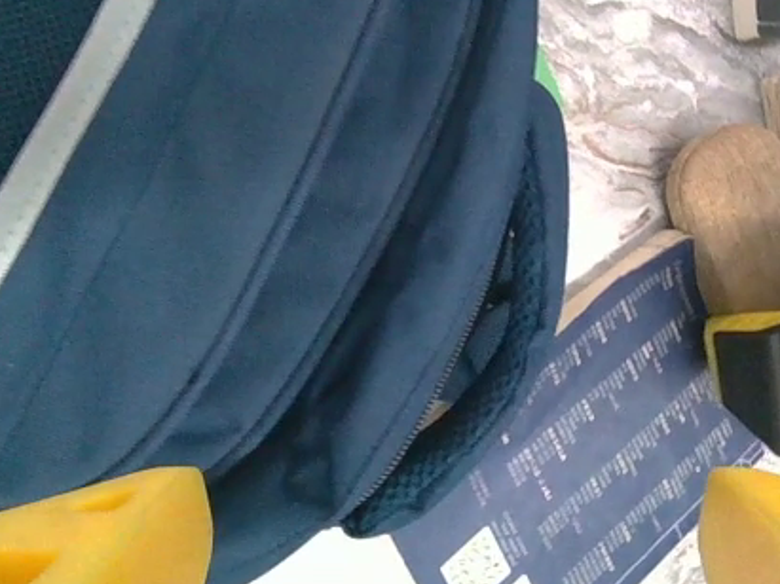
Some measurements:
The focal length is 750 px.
Hooking the backpack at x=196, y=162 and towing it leftward across the picture would take it which way, toward the centre or away from the centre?

Away from the centre.

Which half of the picture would contain the part of the backpack at x=196, y=162, left or right, after a flip that keeps the top and bottom edges where they are?

Right.

